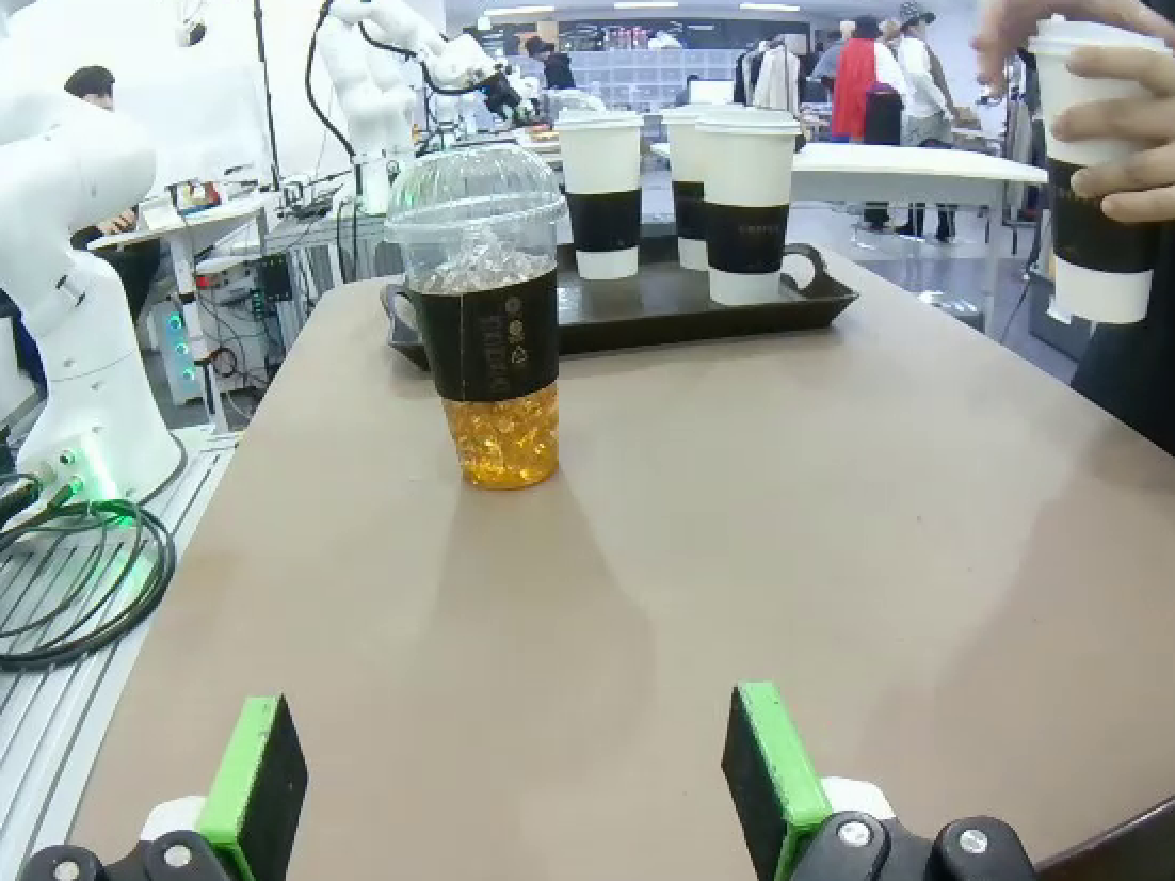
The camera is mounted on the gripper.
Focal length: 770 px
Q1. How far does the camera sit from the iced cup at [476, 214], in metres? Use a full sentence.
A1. The distance from the camera to the iced cup at [476, 214] is 0.349 metres.

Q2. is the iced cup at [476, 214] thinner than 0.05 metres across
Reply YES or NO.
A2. NO.

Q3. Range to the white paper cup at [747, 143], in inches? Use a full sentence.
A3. Along the camera's viewing axis, the white paper cup at [747, 143] is 22.7 inches out.

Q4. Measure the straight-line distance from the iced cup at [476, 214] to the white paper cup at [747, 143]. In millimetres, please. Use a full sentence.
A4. The white paper cup at [747, 143] lies at a distance from the iced cup at [476, 214] of about 323 millimetres.

